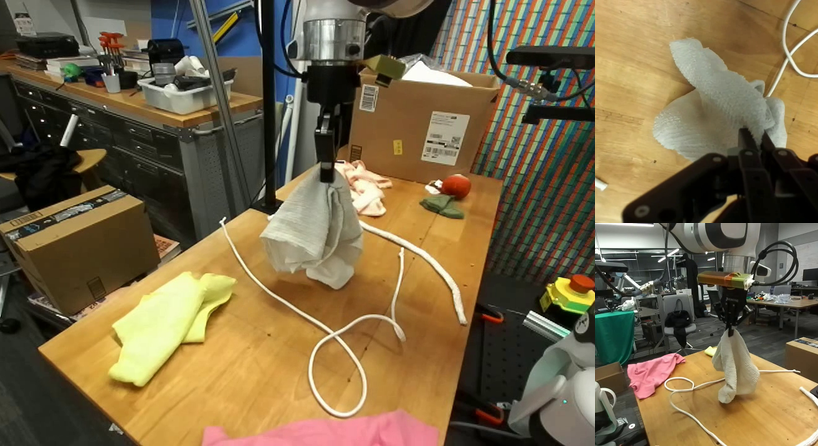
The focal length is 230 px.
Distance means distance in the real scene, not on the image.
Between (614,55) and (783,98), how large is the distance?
11.71 inches

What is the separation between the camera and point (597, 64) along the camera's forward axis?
361mm

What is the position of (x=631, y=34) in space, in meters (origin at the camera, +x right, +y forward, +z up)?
(-0.116, 0.356, 0.120)

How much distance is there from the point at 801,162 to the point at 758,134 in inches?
1.49

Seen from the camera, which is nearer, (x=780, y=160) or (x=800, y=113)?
(x=780, y=160)

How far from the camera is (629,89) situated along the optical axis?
37.7 cm

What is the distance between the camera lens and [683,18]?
0.359 meters

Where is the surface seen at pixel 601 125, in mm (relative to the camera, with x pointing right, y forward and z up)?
(-176, 386, -24)

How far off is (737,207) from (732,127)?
0.088 m

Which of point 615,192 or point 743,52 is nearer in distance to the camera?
point 743,52

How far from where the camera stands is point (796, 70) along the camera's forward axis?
40.2 cm

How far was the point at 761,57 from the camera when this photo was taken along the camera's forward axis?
38.9 centimetres

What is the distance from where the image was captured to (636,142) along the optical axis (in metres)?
0.401

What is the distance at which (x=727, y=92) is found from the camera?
17.8 centimetres

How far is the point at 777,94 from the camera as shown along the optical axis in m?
0.409

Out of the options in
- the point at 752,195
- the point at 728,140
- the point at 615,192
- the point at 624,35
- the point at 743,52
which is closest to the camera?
the point at 752,195

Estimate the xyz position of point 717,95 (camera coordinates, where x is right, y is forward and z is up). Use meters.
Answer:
(0.009, 0.181, 0.013)

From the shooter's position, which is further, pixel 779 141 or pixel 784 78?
pixel 784 78

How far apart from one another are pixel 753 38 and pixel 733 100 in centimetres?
24.2

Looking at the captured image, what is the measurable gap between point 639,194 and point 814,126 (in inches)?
14.00

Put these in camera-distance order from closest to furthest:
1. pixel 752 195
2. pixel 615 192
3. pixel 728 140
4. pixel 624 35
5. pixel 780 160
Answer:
1. pixel 752 195
2. pixel 780 160
3. pixel 728 140
4. pixel 624 35
5. pixel 615 192

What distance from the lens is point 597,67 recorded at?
1.189ft

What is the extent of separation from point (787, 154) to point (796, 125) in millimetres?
329
